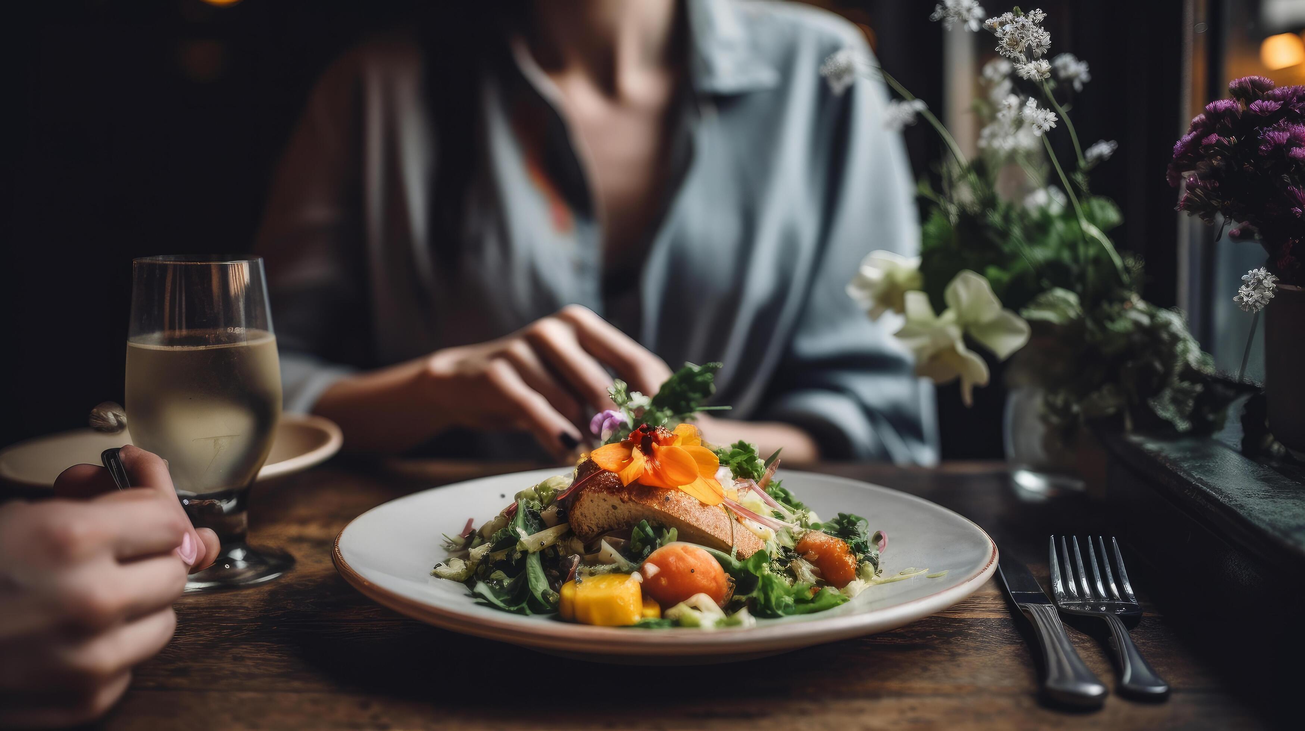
How far would I have to move to get from the fork @ (1105, 610) to the flower vase @ (1034, 435) in a straight line? 218 mm.
Report the depth value at the toasted bread slice. 441 mm.
Tell me how much more distant the flower vase @ (1034, 435) is than the fork @ (1105, 610). 205 mm.
Estimate the camera's range to the wine glass. 468 mm.
